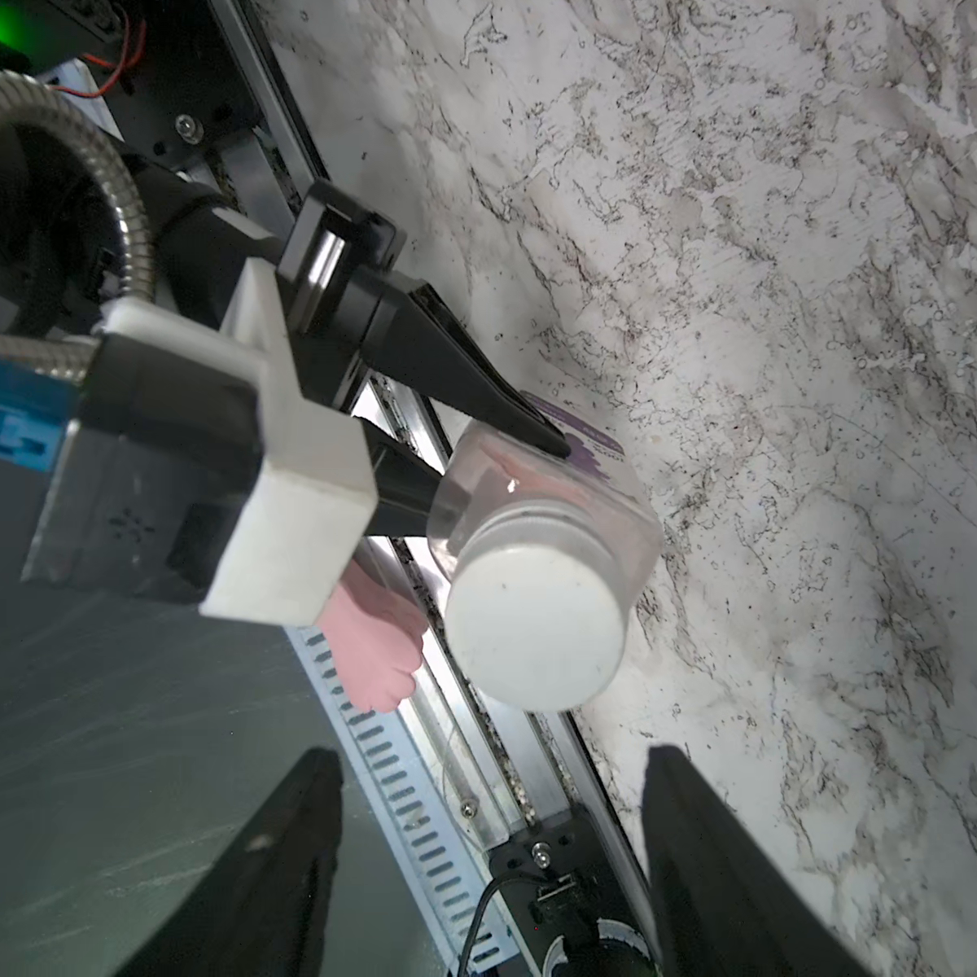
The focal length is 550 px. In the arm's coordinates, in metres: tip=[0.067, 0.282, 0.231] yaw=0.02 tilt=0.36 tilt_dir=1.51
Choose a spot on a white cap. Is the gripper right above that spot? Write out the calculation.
White cap: pixel (533, 612)
Where the gripper would land: (499, 689)
Error right in the image ≈ 0.007 m
Error up in the image ≈ 0.019 m
Image right, in the arm's axes = (cos(yaw), sin(yaw)) = (cos(0.02), sin(0.02)) = (1.000, 0.020)
Image up, in the arm's axes = (-sin(yaw), cos(yaw)) = (-0.020, 1.000)
Move = error right · image right + error up · image up = 0.007 · (1.000, 0.020) + 0.019 · (-0.020, 1.000) = (0.007, 0.019) m
New position = tip + move = (0.067, 0.282) + (0.007, 0.019) = (0.074, 0.301) m
Distance to move = √(0.007² + 0.019²) = 0.02025 m
Lined up (within 0.02 m)? 0.02025 ≥ 0.02, so no
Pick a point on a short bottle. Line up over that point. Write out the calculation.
Short bottle: pixel (545, 531)
Where the gripper would land: (499, 689)
Error right in the image ≈ 0.010 m
Error up in the image ≈ 0.036 m
Image right, in the arm's axes = (cos(yaw), sin(yaw)) = (cos(0.02), sin(0.02)) = (1.000, 0.020)
Image up, in the arm's axes = (-sin(yaw), cos(yaw)) = (-0.020, 1.000)
Move = error right · image right + error up · image up = 0.010 · (1.000, 0.020) + 0.036 · (-0.020, 1.000) = (0.009, 0.036) m
New position = tip + move = (0.067, 0.282) + (0.009, 0.036) = (0.076, 0.318) m
Distance to move = √(0.009² + 0.036²) = 0.037 m
Lined up to begin with (within 0.02 m)? 0.037 ≥ 0.02, so no
